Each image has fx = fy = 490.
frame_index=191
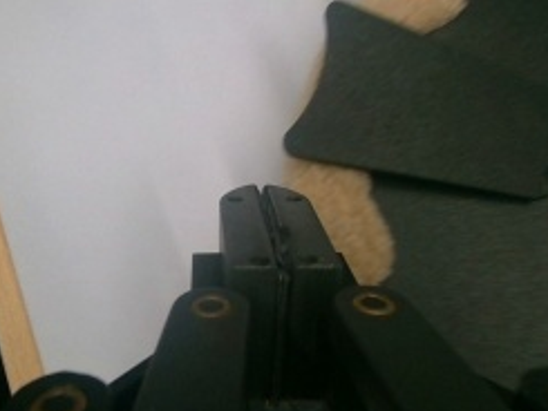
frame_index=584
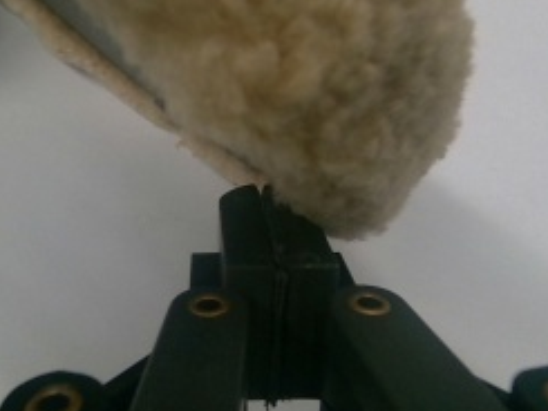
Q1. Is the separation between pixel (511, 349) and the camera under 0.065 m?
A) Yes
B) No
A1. B

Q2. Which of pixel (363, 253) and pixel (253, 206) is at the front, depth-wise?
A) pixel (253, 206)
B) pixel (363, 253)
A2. A

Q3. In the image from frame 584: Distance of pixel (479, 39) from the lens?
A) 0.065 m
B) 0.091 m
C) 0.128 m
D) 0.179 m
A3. D

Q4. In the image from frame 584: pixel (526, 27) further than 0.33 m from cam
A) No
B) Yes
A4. A

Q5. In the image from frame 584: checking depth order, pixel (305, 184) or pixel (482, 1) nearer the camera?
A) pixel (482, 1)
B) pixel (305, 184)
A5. B

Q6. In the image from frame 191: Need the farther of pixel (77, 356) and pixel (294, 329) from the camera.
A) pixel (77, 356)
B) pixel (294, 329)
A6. A

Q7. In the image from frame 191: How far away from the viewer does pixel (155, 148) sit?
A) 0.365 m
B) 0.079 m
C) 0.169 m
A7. C

